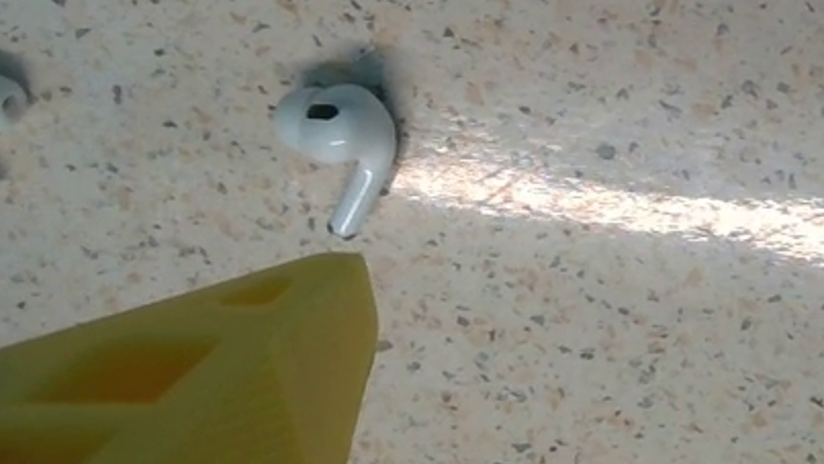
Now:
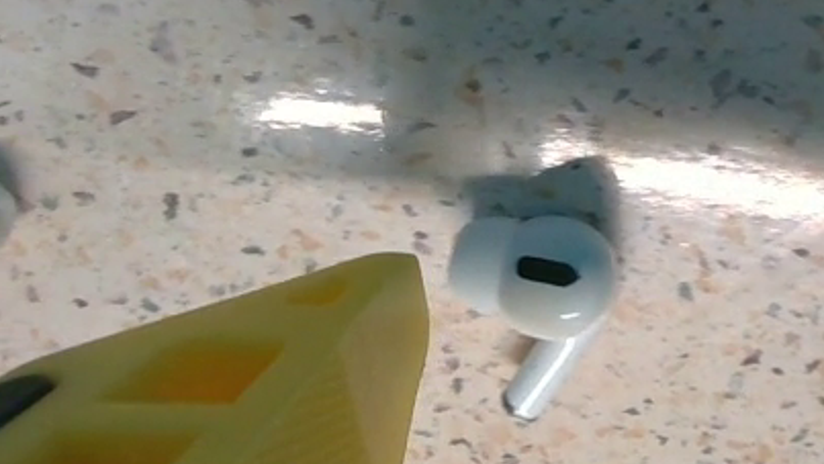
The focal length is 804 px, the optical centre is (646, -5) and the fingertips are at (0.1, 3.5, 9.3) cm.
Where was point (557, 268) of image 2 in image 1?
[326, 109]
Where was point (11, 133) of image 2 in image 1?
[20, 48]
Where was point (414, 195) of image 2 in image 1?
[263, 78]
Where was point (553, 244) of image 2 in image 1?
[330, 96]
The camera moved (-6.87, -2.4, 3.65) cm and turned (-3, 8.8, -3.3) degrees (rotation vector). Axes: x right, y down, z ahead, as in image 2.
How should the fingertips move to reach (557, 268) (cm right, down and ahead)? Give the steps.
Match in image 1: (326, 109)
Lens distortion: small
With the camera's turn undone = (326, 109) rotated by (3, -8.8, 3.3) degrees = (169, 50)
Shift in x = 169 - 557 = -388 px
Pixels from centre = 169 - 646 = -477 px
Depth = (focal length * move right - pixels from centre * move ahead) / shift = (804 * (-6.87) - (-477) * 3.65) / (-388) = (-5523.48 - (-1741.05)) / (-388) = -3782.43 / (-388) = 9.7 cm
Right of the camera = (x - centre x) * depth / focal length = (557 - 646) * 9.7 / 804 = -1.1 cm
Down from the camera = (y - centre y) * depth / focal length = (268 - (-5)) * 9.7 / 804 = 3.3 cm
From the fingertips = (right, down, depth) - fingertips = (-1.1, 3.3, 9.7) - (0.1, 3.5, 9.3) = (-1.2, -0.2, 0.4) cm
Between the fingers? yes
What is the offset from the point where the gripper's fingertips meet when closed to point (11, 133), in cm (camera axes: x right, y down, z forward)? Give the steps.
Match in image 1: (20, 48)
Lens distortion: small
With the camera's turn undone = (20, 48) rotated by (3, -8.8, 3.3) degrees = (-208, -35)
Shift in x = -208 - 11 = -219 px
Pixels from centre = -208 - 646 = -854 px
Depth = (focal length * move right - pixels from centre * move ahead) / shift = (804 * (-6.87) - (-854) * 3.65) / (-219) = (-5523.48 - (-3117.1)) / (-219) = -2406.38 / (-219) = 11.0 cm
Right of the camera = (x - centre x) * depth / focal length = (11 - 646) * 11.0 / 804 = -8.7 cm
Down from the camera = (y - centre y) * depth / focal length = (133 - (-5)) * 11.0 / 804 = 1.9 cm
From the fingertips = (right, down, depth) - fingertips = (-8.7, 1.9, 11.0) - (0.1, 3.5, 9.3) = (-8.8, -1.6, 1.7) cm
Between the fingers? no
